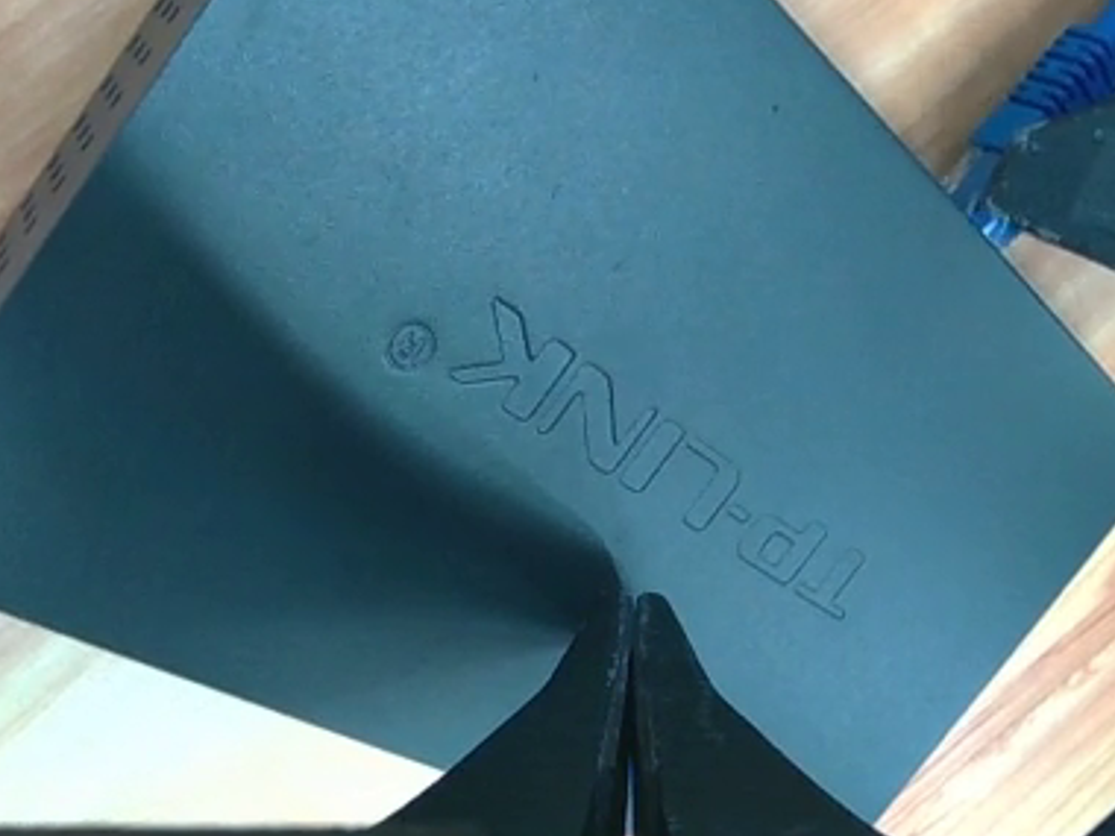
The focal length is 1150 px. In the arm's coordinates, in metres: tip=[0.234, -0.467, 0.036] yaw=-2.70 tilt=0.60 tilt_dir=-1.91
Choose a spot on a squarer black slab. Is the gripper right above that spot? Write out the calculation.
Squarer black slab: at (494, 283)
Where the gripper would land: (621, 605)
Error right in the picture ≈ -0.016 m
Error up in the picture ≈ 0.046 m
Picture right, in the arm's axes = (cos(yaw), sin(yaw)) = (cos(-2.70), sin(-2.70)) = (-0.904, -0.427)
Picture up, in the arm's axes = (-sin(yaw), cos(yaw)) = (0.427, -0.904)
Move = error right × picture right + error up × picture up = -0.016 × (-0.904, -0.427) + 0.046 × (0.427, -0.904) = (0.034, -0.035) m
Goal = tip + move = (0.234, -0.467) + (0.034, -0.035) = (0.268, -0.502) m
Distance to move = √(0.034² + (-0.035)²) = 0.049 m
Lined up (within 0.02 m)? 0.049 ≥ 0.02, so no
